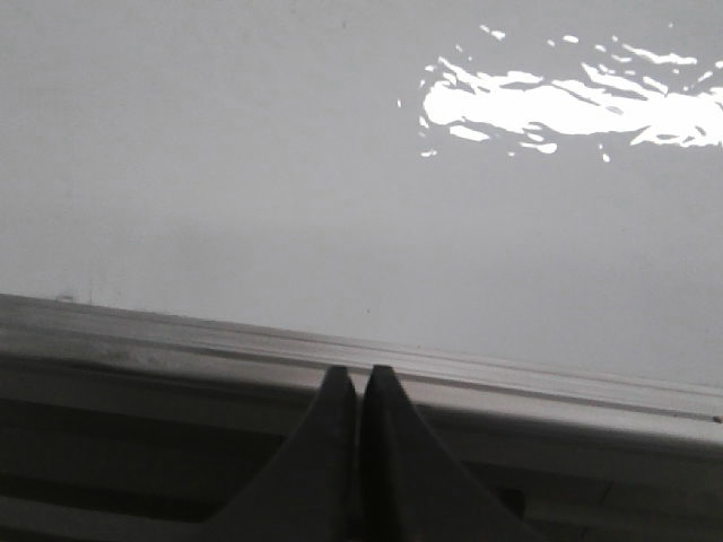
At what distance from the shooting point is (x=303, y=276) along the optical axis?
19.3 cm

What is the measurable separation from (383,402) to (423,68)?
14.4 centimetres

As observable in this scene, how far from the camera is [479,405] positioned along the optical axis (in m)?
0.18

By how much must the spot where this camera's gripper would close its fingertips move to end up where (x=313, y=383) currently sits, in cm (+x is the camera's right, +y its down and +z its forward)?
(-1.5, 1.1, 6.6)

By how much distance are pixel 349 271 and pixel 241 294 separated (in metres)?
0.04

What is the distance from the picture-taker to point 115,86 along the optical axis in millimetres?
205

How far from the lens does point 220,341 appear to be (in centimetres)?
18.8

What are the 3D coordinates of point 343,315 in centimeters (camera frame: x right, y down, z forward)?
(-0.6, 2.3, 19.1)

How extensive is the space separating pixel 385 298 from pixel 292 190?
51mm

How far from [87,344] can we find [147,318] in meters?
0.02

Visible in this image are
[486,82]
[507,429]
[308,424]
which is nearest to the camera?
[308,424]

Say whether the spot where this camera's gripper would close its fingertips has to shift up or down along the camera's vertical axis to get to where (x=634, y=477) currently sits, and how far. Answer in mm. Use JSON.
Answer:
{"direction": "down", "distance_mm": 39}

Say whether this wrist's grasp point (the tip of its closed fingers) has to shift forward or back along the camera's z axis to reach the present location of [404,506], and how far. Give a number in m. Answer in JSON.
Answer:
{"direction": "back", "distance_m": 0.048}

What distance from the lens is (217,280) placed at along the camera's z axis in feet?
0.63

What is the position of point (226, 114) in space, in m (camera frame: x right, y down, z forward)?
(-0.049, -0.049, 0.203)

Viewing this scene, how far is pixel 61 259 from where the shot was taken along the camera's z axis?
19.4cm

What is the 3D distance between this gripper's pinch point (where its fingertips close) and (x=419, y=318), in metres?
0.08

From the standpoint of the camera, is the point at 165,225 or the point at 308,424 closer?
the point at 308,424

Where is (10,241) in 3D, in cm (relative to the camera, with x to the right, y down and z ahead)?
(-12.2, -0.3, 19.5)

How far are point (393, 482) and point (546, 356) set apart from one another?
12.7 cm

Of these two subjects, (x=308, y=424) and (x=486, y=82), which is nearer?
(x=308, y=424)

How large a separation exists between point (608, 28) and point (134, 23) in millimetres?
174

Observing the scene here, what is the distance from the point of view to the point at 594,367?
186 millimetres

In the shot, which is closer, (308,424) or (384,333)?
(308,424)

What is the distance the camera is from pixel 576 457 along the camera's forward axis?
0.579 feet

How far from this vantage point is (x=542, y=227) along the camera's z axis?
19.4 cm

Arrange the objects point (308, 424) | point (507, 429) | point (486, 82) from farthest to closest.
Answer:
point (486, 82) > point (507, 429) > point (308, 424)
